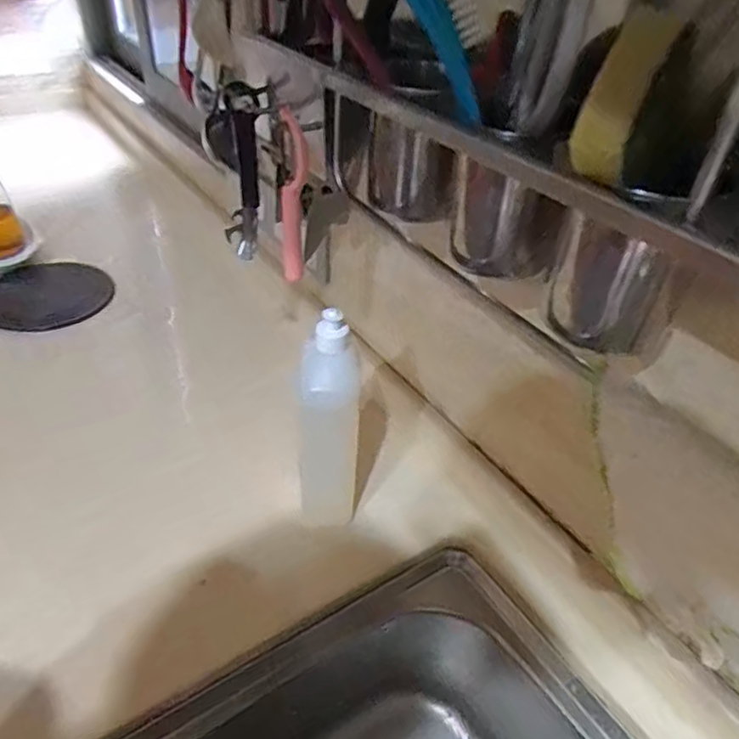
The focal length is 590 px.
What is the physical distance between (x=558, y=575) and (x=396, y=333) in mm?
325

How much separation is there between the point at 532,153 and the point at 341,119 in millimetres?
180

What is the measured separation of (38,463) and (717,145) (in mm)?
1292

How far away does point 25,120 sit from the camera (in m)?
1.465

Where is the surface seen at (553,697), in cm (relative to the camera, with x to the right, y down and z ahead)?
(17.2, 30.7, 55.5)

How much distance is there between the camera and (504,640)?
0.594m

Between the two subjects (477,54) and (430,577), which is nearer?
(477,54)

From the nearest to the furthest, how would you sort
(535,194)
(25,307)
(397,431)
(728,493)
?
(728,493) → (535,194) → (397,431) → (25,307)

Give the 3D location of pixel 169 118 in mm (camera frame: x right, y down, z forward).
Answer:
(-437, -549, 1297)

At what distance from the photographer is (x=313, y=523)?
25.14 inches

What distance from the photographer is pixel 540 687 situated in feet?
1.853

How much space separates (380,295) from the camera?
0.741 meters

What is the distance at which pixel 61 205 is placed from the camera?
1.322 metres

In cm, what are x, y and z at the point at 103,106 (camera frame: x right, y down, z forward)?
(-61.0, -60.2, 135.9)

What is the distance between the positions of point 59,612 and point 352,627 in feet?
2.910

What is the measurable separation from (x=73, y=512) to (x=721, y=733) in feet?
3.881

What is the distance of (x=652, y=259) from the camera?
0.344 metres

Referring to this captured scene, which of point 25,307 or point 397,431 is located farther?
point 25,307

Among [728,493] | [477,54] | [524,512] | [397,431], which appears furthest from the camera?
[397,431]

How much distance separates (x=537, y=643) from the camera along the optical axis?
1.871 feet

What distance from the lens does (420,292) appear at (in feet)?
2.091

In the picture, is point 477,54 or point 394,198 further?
point 394,198

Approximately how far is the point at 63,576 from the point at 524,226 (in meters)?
1.173
